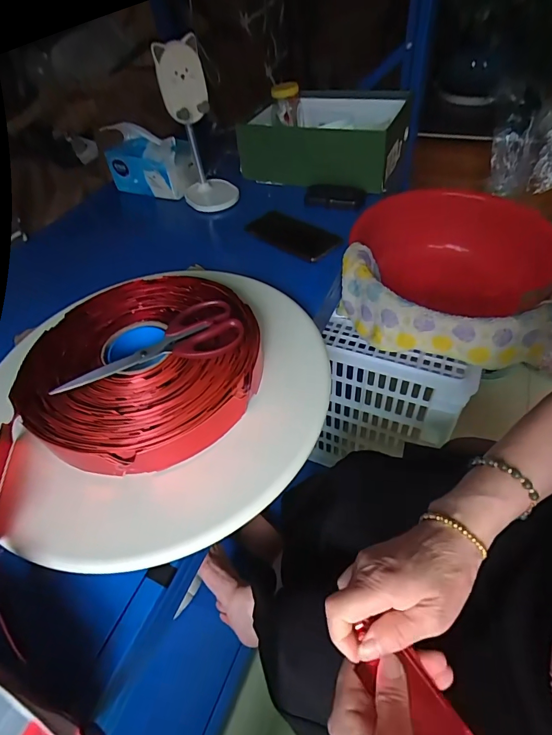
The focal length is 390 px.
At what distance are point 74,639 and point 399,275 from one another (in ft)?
2.326

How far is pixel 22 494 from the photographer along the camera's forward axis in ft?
1.210

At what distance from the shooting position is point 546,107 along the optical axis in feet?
3.540

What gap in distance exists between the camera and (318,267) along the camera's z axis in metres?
0.606

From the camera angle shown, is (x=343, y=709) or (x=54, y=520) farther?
(x=54, y=520)

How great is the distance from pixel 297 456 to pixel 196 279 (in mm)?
271

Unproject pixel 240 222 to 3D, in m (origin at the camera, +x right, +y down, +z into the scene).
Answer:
(-0.065, -0.268, 0.721)

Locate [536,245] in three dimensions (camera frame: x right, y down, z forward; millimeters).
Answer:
(410, -193, 616)

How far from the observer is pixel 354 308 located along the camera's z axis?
24.77 inches

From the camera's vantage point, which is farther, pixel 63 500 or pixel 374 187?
pixel 374 187

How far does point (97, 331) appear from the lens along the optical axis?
18.41 inches

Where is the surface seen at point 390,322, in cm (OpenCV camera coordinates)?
(16.1, -6.3, 55.2)

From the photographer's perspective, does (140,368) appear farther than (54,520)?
Yes

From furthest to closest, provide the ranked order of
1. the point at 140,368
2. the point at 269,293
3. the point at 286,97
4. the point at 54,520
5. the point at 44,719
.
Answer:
the point at 286,97, the point at 269,293, the point at 140,368, the point at 54,520, the point at 44,719

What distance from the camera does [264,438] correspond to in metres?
0.393

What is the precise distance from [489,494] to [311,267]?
41.5 centimetres

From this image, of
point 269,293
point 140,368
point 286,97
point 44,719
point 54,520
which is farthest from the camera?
point 286,97

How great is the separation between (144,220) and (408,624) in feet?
3.015

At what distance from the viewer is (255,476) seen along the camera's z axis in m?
0.368

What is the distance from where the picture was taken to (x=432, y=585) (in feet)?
0.869

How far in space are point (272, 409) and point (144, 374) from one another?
14.0cm

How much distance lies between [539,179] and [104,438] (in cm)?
130.9

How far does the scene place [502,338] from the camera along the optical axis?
509 mm
